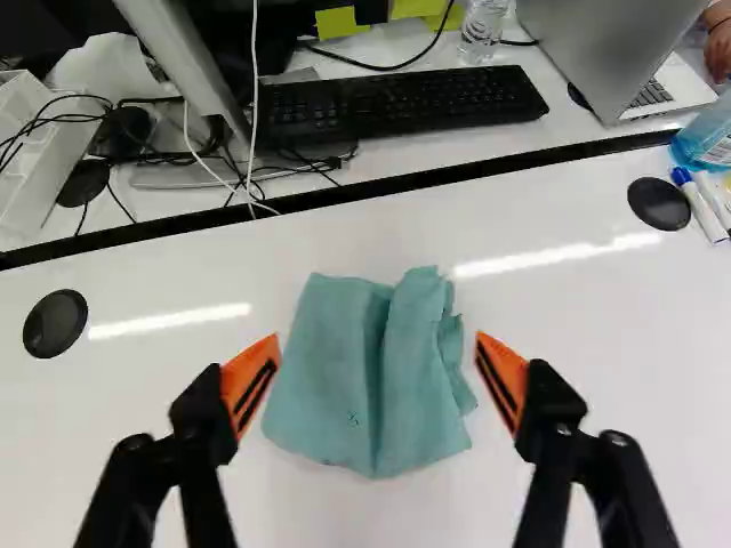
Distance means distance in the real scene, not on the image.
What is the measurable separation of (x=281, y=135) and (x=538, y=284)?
40.1cm

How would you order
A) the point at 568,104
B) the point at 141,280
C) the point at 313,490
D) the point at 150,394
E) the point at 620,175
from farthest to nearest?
the point at 568,104 > the point at 620,175 > the point at 141,280 > the point at 150,394 > the point at 313,490

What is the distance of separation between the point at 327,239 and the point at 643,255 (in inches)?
16.51

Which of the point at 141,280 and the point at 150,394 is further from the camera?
the point at 141,280

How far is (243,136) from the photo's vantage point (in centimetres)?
35.5

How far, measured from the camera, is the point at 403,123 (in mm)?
401

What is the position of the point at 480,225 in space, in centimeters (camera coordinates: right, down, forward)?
(14.2, -8.0, 37.2)

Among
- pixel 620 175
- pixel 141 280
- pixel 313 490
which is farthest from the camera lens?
pixel 620 175

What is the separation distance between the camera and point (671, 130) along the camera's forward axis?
0.421m

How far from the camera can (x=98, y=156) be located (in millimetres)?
413

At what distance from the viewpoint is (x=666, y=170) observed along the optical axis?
39.7 cm

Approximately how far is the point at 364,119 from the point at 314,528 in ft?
1.629

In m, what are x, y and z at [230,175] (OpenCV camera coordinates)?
(-0.209, -0.156, 0.389)

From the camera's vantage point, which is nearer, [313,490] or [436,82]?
[313,490]

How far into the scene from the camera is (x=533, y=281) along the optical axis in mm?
344

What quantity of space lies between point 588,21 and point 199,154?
22.97 inches

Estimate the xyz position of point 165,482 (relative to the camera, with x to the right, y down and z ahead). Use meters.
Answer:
(-0.070, 0.066, 0.088)

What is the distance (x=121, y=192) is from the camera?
1.280 ft

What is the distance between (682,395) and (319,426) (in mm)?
401

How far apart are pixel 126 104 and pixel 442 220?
1.690 feet

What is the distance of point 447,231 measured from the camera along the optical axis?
37.0 cm

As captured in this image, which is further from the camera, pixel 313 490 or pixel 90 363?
pixel 90 363

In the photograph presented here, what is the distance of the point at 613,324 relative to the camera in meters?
0.323
